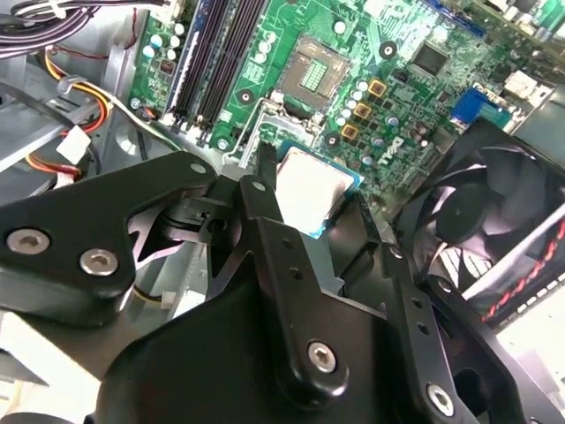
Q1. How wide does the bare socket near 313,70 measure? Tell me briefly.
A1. roughly 0.040 meters

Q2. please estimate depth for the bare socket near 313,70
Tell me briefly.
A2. That's 0.248 meters.

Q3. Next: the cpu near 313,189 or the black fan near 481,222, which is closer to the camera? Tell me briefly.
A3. That would be the cpu.

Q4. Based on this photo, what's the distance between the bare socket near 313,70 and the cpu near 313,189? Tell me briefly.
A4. I'd say 0.135 meters.

